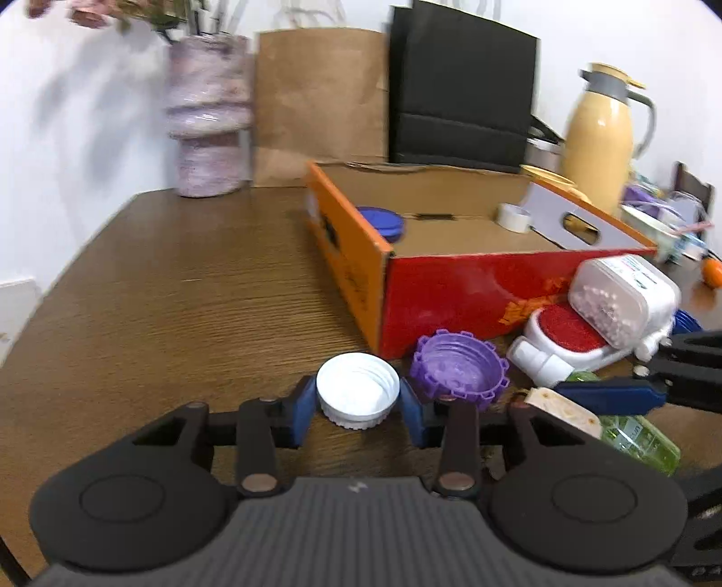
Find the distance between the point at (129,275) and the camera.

0.256 meters

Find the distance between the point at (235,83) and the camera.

0.366 meters

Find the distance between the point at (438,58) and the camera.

0.398 meters

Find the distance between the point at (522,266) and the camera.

0.188 meters

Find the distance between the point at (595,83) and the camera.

0.380 meters

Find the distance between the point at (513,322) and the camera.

0.215 meters

